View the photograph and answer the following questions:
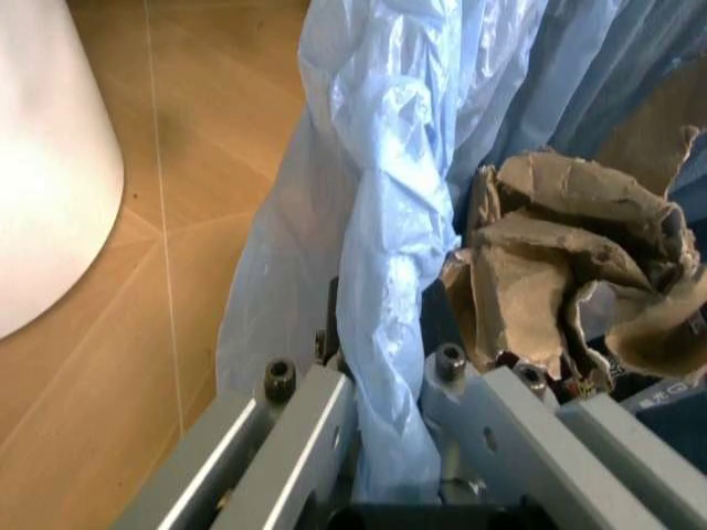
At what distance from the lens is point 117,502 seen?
0.364 meters

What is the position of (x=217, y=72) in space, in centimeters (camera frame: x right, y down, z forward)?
(-23.5, -25.7, 62.8)

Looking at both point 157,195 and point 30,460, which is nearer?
point 30,460

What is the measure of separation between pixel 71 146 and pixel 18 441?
23.8cm

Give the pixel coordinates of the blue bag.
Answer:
(381, 254)

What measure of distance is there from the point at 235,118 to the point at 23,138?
1.016 feet

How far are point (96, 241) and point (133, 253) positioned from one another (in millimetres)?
42

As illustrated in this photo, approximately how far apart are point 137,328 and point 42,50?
234 mm

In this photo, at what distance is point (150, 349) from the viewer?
0.428 m

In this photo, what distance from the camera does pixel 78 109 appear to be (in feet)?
1.255

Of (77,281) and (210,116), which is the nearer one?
(77,281)

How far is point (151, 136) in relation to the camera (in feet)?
1.806

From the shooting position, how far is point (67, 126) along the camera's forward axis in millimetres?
366

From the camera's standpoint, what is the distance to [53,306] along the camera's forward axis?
0.429 meters

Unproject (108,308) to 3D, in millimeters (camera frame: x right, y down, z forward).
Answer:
(-299, 39, 439)

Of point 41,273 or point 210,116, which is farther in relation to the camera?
point 210,116

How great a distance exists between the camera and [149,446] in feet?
1.273

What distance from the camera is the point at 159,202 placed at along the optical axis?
19.99 inches
